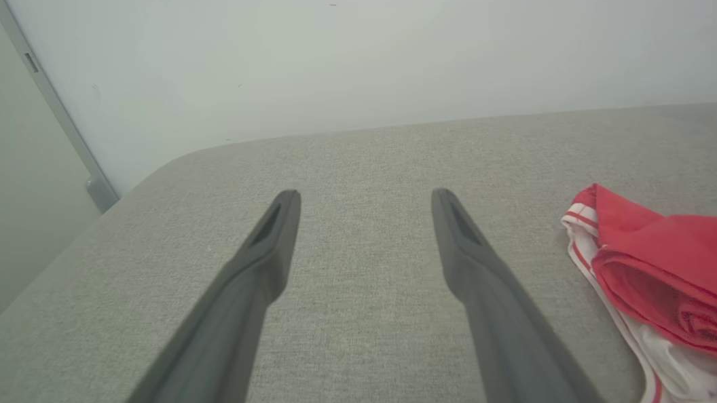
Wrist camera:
Q: whether the point at (372, 265) is farther from the viewer than the point at (223, 91)
A: No.
Q: whether the point at (49, 58) is farther from the viewer than the point at (259, 5)
A: Yes.
Q: whether the point at (464, 7) is farther from the viewer than the point at (698, 112)
A: Yes.
Q: Give an estimate of the distance between the point at (259, 5) and the point at (223, 91). Use centimeters. Roughly is fine.
A: About 19 cm.
Q: Straight-line distance, the point at (599, 82) to the point at (464, 7) in centimeters? Roughly is fine.
A: About 29 cm.
Q: What's the distance to the point at (599, 82) from the camera position in centimeters? Roughly is fine.
A: About 57 cm.
Q: How distant is the point at (49, 58) from the point at (698, 112) in centimeters? Roughly is fine.
A: About 112 cm.
